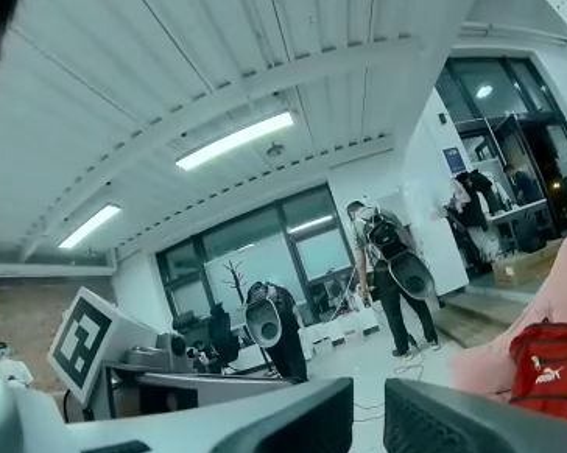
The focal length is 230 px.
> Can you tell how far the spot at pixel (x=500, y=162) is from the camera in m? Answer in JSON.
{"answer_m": 3.01}
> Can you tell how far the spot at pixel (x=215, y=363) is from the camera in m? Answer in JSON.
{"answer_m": 2.44}
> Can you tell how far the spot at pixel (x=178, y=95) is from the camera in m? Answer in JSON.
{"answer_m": 2.01}
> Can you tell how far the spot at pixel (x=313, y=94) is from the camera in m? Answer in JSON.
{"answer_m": 2.38}
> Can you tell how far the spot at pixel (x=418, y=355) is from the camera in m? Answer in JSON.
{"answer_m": 1.69}
